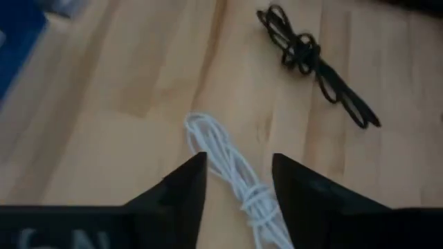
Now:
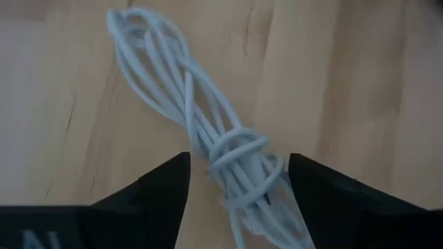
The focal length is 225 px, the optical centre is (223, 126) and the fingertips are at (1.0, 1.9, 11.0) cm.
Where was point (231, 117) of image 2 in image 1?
[256, 179]
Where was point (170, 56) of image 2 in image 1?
[222, 144]
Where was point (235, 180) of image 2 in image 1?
[257, 211]
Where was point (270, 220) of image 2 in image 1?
[276, 232]
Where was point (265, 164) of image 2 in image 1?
[272, 202]
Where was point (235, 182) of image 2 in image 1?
[257, 212]
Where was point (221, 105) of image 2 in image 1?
[249, 172]
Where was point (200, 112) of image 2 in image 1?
[240, 176]
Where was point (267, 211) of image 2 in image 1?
[274, 228]
